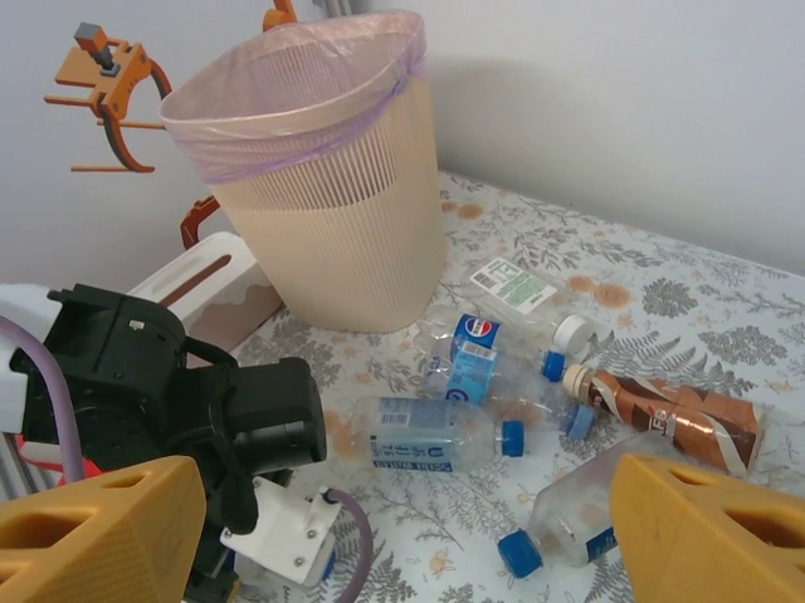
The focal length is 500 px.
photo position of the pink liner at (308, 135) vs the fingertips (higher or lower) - Higher.
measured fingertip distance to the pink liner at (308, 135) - 374 millimetres.
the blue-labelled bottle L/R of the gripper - Right.
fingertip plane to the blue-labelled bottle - 277 millimetres.
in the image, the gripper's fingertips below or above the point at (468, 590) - Above.
